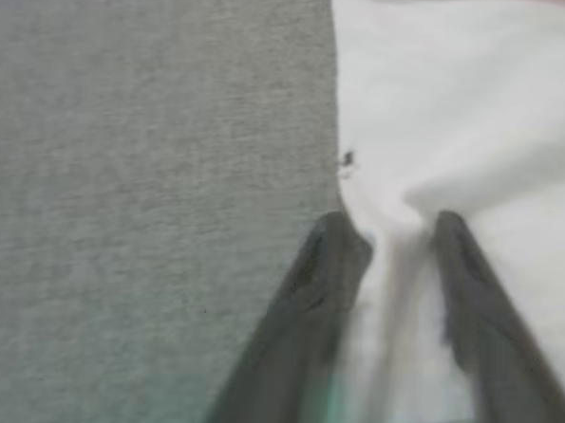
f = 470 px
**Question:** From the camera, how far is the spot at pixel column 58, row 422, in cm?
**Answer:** 10.0cm.

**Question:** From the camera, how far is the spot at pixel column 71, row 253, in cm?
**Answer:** 11.3cm.

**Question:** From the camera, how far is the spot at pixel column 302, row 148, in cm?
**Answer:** 11.1cm.

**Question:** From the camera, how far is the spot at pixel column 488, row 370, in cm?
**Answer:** 6.5cm.

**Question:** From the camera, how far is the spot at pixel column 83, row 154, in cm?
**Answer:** 12.4cm.

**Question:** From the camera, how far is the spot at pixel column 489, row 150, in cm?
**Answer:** 9.5cm.

